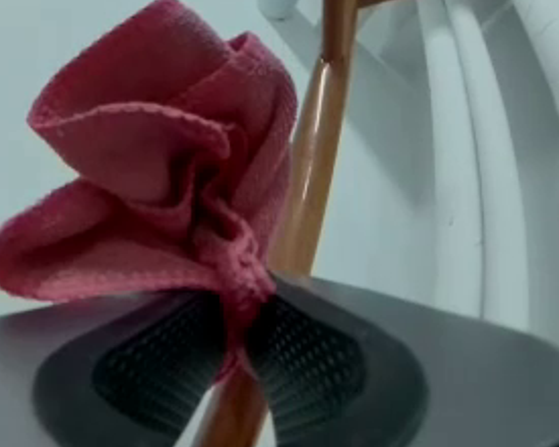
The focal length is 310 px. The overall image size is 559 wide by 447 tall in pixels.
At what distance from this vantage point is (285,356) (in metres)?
0.10

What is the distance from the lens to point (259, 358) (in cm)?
11.2

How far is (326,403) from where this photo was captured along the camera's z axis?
0.267ft

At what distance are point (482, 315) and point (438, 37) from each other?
43.0cm

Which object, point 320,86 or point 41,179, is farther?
point 41,179

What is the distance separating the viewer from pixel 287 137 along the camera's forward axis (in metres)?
0.10

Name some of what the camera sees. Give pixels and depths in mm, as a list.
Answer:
- pole [318, 131]: 192 mm
- cloth [153, 151]: 88 mm

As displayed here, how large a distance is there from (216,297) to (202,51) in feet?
0.27

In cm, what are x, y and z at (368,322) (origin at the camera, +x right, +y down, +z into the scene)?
(2.2, 2.4, 7.7)

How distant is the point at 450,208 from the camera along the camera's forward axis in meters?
0.35

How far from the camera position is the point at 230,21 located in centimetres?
64.6

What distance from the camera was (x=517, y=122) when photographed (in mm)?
497

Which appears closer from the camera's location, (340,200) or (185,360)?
(185,360)

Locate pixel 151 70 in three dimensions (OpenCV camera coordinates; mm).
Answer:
(-41, -47, 83)

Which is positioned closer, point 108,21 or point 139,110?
point 139,110

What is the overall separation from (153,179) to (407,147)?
79.7 centimetres

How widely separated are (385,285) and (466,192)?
0.37 m

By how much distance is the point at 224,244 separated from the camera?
102mm
